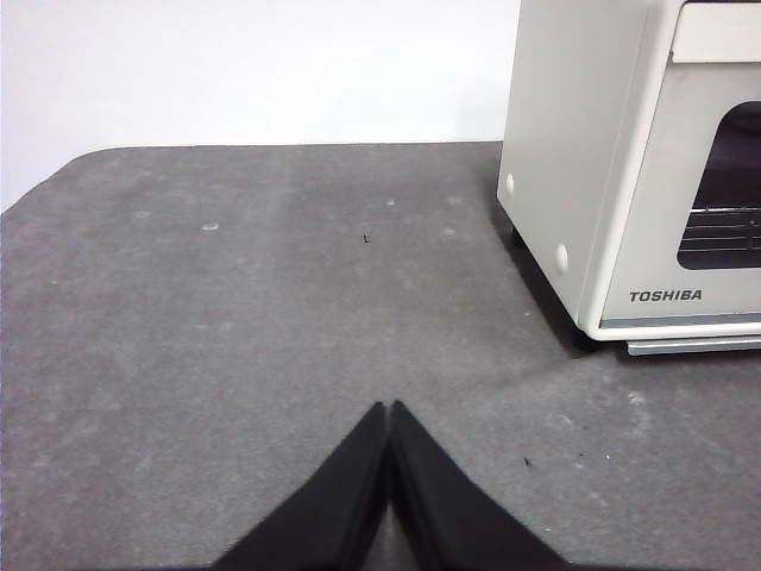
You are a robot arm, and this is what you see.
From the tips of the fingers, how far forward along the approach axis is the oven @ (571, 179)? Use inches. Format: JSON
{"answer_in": 8.6}
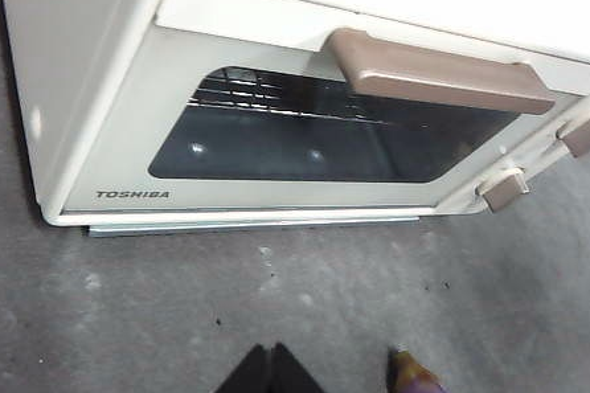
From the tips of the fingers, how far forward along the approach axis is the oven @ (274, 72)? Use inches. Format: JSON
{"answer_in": 6.7}
